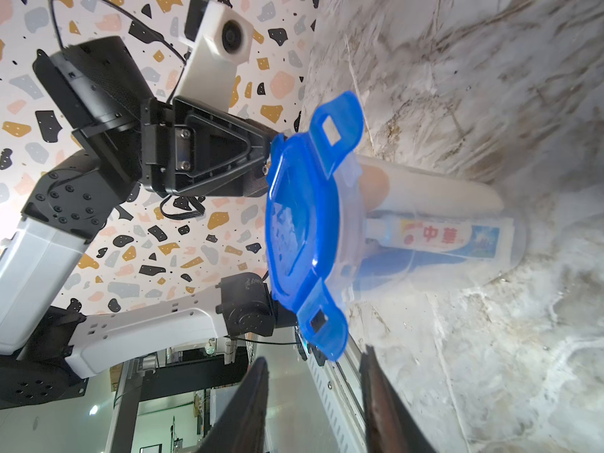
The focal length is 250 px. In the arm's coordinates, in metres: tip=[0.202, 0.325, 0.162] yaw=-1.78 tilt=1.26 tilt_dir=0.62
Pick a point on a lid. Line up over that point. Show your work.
Lid: pixel (302, 200)
Spot straight below the gripper: (540, 341)
Offset right in the image ≈ -0.001 m
Offset up in the image ≈ 0.061 m
Image right, in the arm's axes = (cos(yaw), sin(yaw)) = (cos(-1.78), sin(-1.78)) = (-0.208, -0.978)
Image up, in the arm's axes = (-sin(yaw), cos(yaw)) = (0.978, -0.208)
Move = offset right × image right + offset up × image up = -0.001 × (-0.208, -0.978) + 0.061 × (0.978, -0.208) = (0.060, -0.012) m
New position = tip + move = (0.202, 0.325) + (0.060, -0.012) = (0.262, 0.313) m
Length of the move = √(0.060² + (-0.012)²) = 0.061 m
Lined up before the move (within 0.02 m)? 0.061 ≥ 0.02, so no
